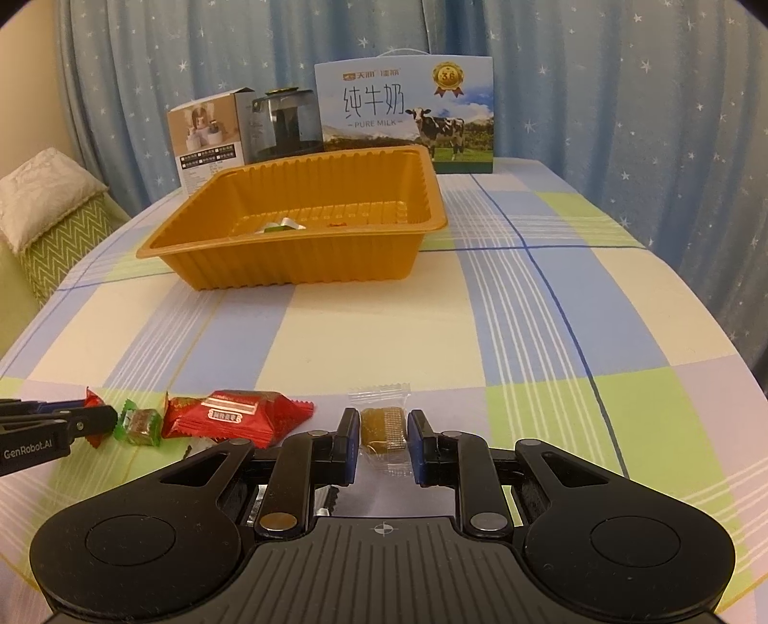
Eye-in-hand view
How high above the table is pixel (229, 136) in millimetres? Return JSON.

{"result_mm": 104}

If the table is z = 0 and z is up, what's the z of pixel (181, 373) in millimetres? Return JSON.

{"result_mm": 0}

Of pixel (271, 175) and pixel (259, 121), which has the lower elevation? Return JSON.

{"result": "pixel (271, 175)"}

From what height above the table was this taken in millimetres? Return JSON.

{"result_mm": 169}

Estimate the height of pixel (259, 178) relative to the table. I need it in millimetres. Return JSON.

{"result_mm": 57}

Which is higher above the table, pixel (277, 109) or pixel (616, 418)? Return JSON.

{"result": "pixel (277, 109)"}

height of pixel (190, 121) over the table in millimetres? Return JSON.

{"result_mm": 151}

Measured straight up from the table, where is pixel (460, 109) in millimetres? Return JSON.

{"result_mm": 107}

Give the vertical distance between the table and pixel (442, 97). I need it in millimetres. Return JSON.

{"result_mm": 127}

